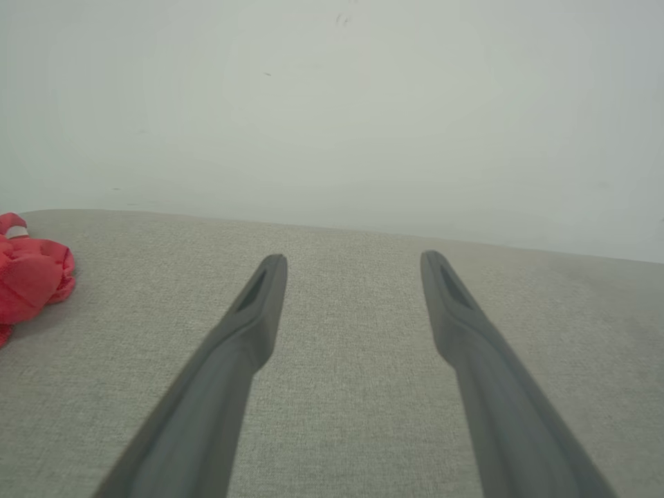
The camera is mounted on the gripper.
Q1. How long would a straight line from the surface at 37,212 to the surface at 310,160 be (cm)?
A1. 38.3 centimetres

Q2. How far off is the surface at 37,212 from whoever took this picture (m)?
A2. 0.450 metres

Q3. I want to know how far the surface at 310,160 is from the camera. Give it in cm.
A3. 60.5 centimetres

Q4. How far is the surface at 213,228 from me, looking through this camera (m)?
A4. 0.433 metres

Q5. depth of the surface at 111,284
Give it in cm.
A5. 31.8 centimetres

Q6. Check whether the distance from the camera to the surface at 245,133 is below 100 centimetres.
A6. yes

